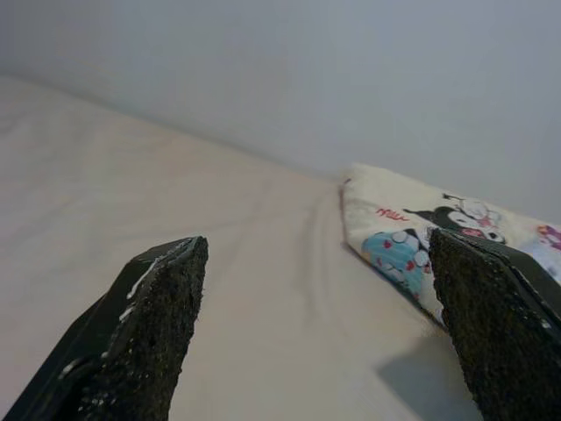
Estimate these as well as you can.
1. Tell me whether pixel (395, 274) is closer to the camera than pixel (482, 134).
yes
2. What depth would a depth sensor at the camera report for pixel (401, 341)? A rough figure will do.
43 centimeters
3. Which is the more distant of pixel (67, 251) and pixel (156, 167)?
pixel (156, 167)
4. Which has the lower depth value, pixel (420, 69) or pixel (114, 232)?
pixel (114, 232)
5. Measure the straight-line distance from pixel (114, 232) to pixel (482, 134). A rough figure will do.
86 centimeters
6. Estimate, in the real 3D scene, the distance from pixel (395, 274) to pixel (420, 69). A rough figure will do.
57 centimeters
